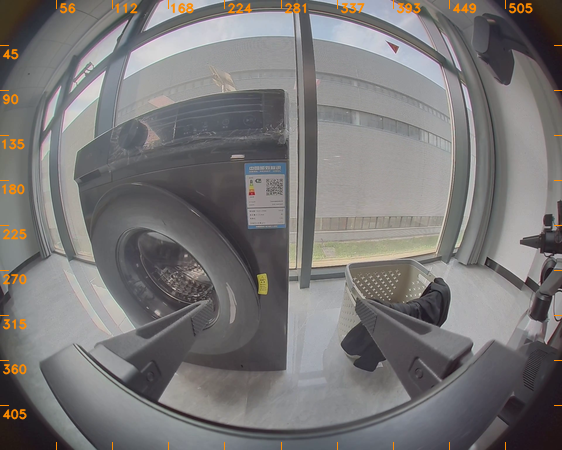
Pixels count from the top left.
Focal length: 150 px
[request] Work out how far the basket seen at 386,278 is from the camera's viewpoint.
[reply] Around 23.5 inches
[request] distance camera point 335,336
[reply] Around 23.2 inches
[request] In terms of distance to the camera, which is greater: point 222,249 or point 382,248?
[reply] Point 382,248
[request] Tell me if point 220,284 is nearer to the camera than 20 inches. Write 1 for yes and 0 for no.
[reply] 1
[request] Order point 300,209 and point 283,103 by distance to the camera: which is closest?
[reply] Point 283,103
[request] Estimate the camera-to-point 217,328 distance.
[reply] Around 12.1 inches
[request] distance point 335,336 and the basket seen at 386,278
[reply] Around 14.3 inches
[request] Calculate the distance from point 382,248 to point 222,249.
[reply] Around 48.9 inches
